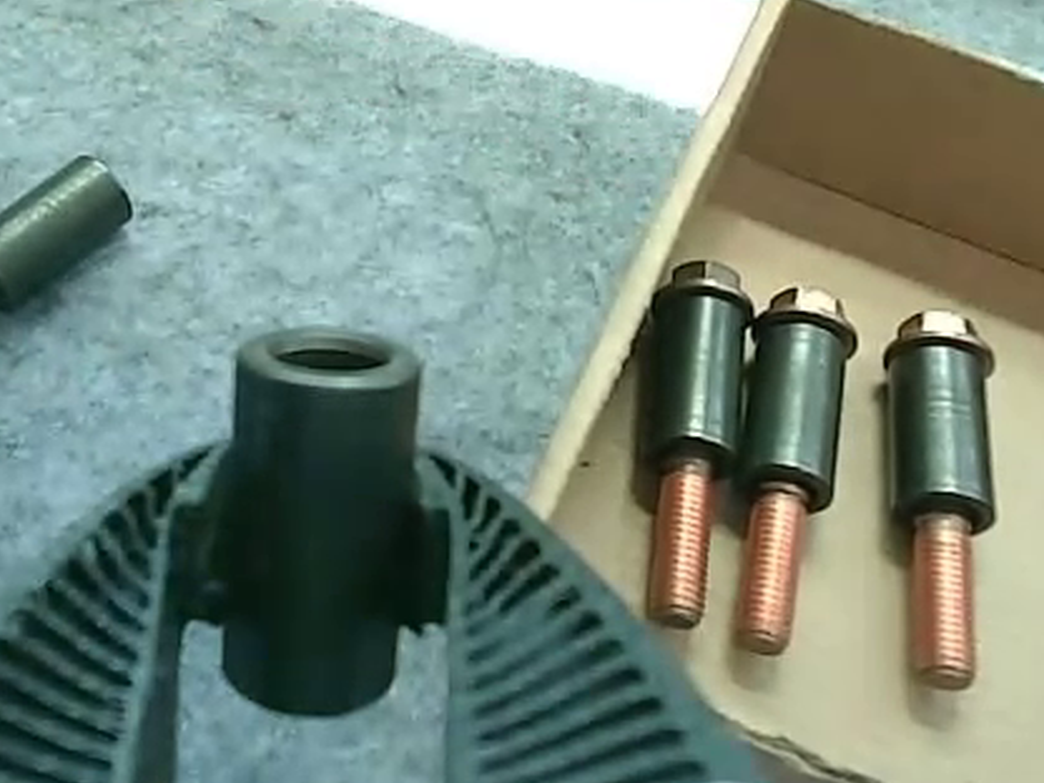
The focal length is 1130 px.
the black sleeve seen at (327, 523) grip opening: 0.02 metres
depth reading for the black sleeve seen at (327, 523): 0.11 metres
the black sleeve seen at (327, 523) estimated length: 0.04 metres
